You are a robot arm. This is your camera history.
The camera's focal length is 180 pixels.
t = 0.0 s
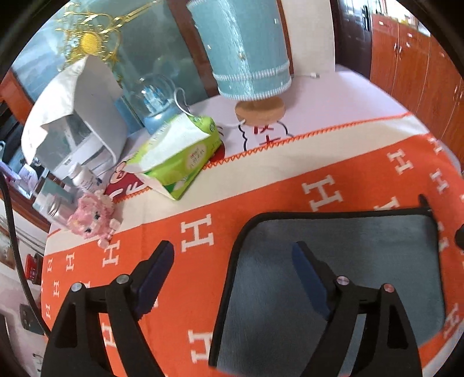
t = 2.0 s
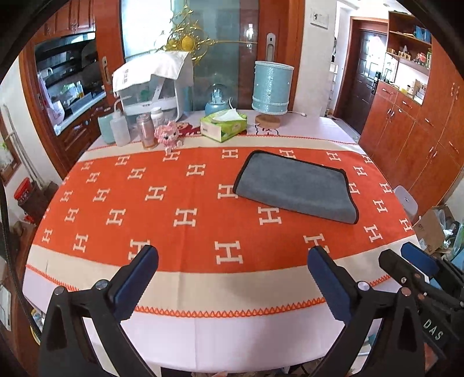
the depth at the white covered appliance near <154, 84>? 21.5 inches.
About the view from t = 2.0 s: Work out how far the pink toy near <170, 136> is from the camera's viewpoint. 19.3 inches.
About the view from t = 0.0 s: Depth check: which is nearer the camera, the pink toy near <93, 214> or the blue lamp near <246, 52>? The blue lamp.
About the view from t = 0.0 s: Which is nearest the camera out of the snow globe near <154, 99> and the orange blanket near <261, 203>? The orange blanket.
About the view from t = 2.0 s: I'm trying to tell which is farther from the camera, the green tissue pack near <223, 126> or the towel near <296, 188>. The green tissue pack.
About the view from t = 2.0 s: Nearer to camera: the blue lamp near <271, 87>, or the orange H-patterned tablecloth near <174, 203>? The orange H-patterned tablecloth.
